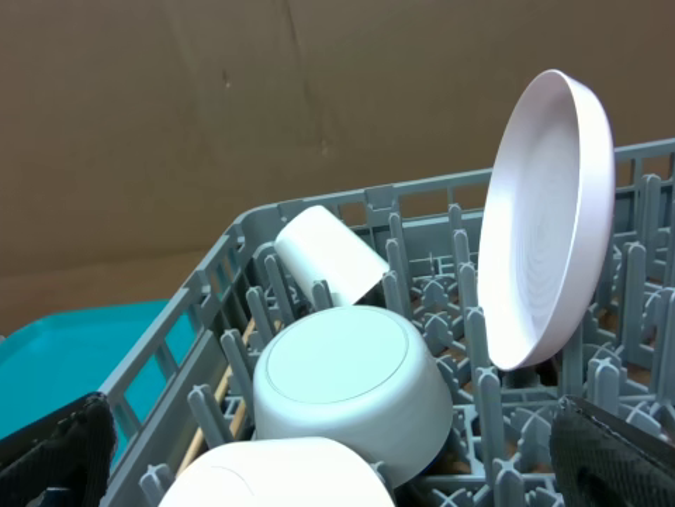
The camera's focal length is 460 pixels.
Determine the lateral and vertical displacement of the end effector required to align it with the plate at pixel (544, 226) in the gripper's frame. In the gripper's frame, pointing the fingers straight at the plate at pixel (544, 226) calls for a shift of 137 mm to the right and 36 mm down.
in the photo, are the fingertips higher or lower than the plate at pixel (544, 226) In the photo, the fingertips appear lower than the plate at pixel (544, 226).
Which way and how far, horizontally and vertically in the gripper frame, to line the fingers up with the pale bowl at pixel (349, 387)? Move 8 mm to the right and 81 mm down.
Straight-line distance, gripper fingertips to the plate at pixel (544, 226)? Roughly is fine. Around 249 mm, I'd say.
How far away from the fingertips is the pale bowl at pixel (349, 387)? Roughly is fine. It measures 131 mm.
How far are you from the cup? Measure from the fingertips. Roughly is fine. 278 mm in a straight line.
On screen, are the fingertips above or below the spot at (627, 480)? In the picture, the fingertips are above the spot at (627, 480).
